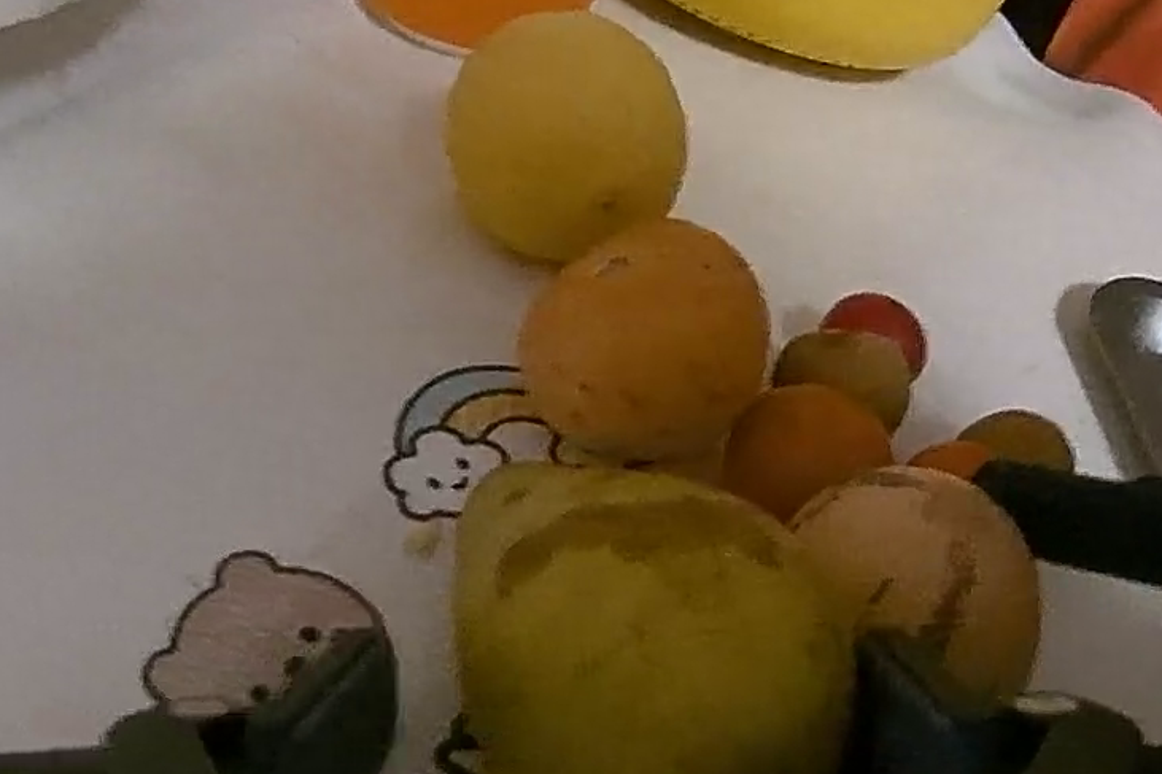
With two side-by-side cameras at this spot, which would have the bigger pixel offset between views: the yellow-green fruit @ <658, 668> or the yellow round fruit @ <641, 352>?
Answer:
The yellow-green fruit.
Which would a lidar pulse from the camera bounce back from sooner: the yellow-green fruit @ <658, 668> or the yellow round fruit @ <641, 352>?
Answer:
The yellow-green fruit.
